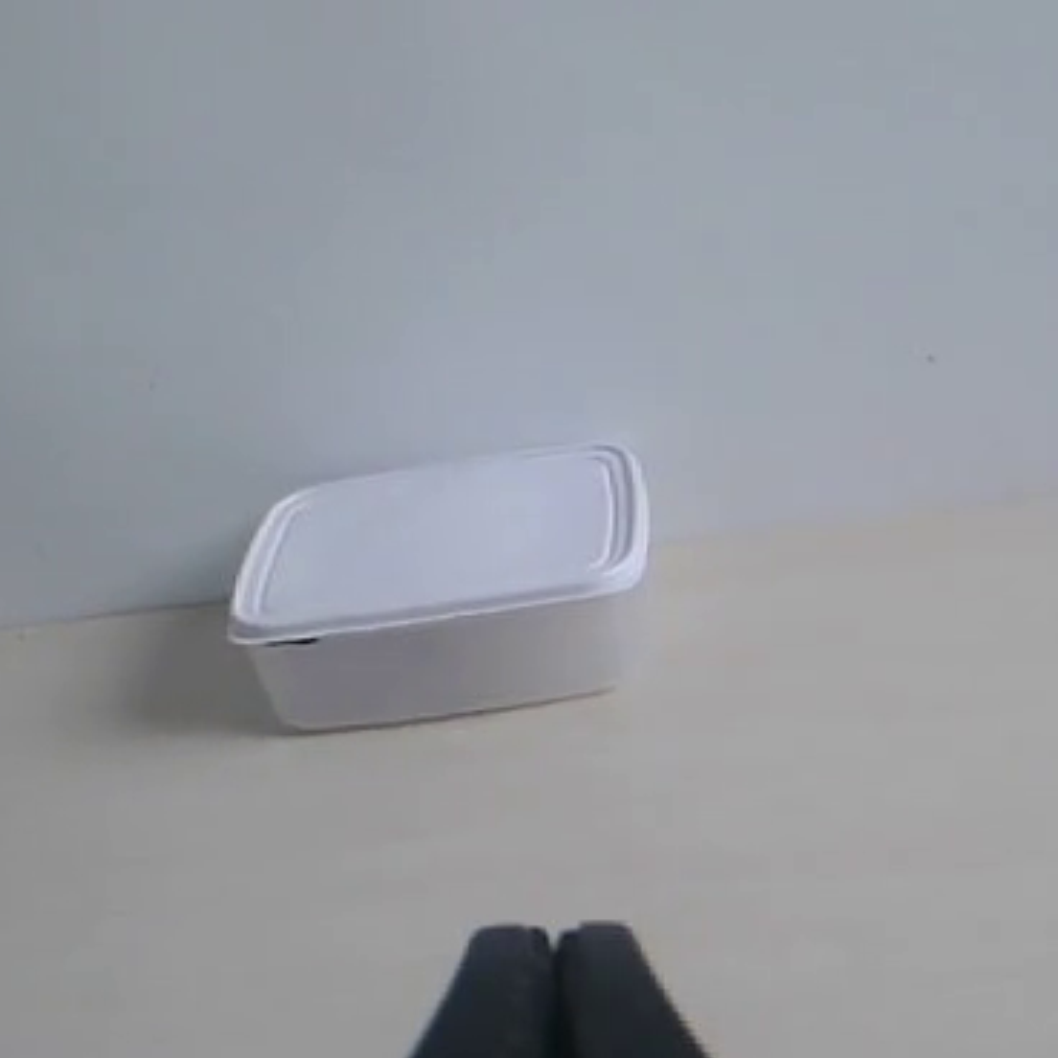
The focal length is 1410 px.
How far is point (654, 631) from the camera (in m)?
0.677
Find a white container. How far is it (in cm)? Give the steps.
Location: (461, 587)
Edges: (231, 616), (645, 564)
Apparent size = sqrt((645 - 231)^2 + (616 - 564)^2) = 417 px
True size ≈ 18.4 cm
Depth = focal length * true size / apparent size = 1410 * 18.4 / 417 = 62.2 cm
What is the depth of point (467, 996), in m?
0.102
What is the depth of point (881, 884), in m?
0.516
